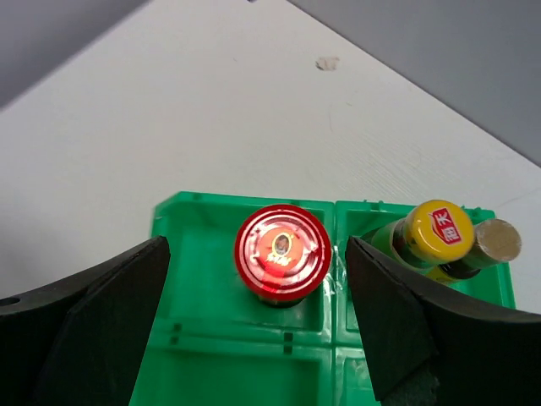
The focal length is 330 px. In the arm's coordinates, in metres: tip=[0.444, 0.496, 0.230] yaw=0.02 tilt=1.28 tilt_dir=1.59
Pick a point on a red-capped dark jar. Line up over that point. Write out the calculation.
Red-capped dark jar: at (282, 244)
Going straight down, the gripper lands at: (261, 275)
Offset right in the picture ≈ 0.013 m
Offset up in the picture ≈ 0.021 m
Picture right, in the arm's axes = (cos(yaw), sin(yaw)) = (cos(0.02), sin(0.02)) = (1.000, 0.020)
Picture up, in the arm's axes = (-sin(yaw), cos(yaw)) = (-0.020, 1.000)
Move = offset right × picture right + offset up × picture up = 0.013 × (1.000, 0.020) + 0.021 × (-0.020, 1.000) = (0.013, 0.021) m
Goal = tip + move = (0.444, 0.496) + (0.013, 0.021) = (0.457, 0.517) m
Length of the move = √(0.013² + 0.021²) = 0.025 m
Already lined up (within 0.02 m)? 0.025 ≥ 0.02, so no
